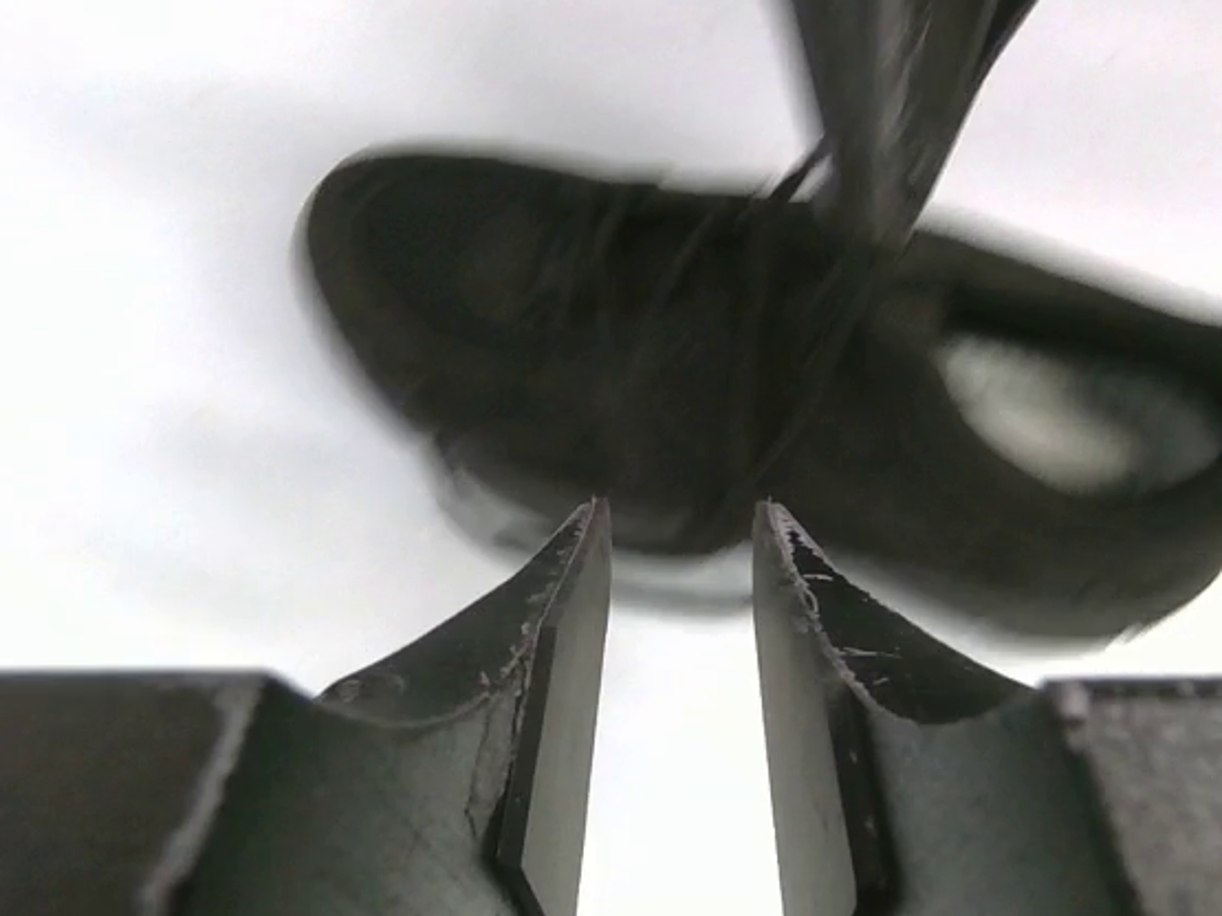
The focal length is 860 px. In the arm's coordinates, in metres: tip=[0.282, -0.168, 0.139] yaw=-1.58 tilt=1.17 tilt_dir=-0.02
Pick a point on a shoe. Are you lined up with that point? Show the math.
Shoe: at (674, 355)
Going straight down, the gripper lands at: (673, 601)
Gap right in the image ~ 0.000 m
Gap up in the image ~ 0.051 m
Image right, in the arm's axes = (cos(yaw), sin(yaw)) = (cos(-1.58), sin(-1.58)) = (-0.009, -1.000)
Image up, in the arm's axes = (-sin(yaw), cos(yaw)) = (1.000, -0.009)
Move = gap right * image right + gap up * image up = 0.000 * (-0.009, -1.000) + 0.051 * (1.000, -0.009) = (0.051, 0.000) m
Goal = tip + move = (0.282, -0.168) + (0.051, 0.000) = (0.333, -0.168) m
Distance to move = sqrt(0.051**2 + 0.000**2) = 0.051 m
Lined up (within 0.02 m)? 0.051 >= 0.02, so no
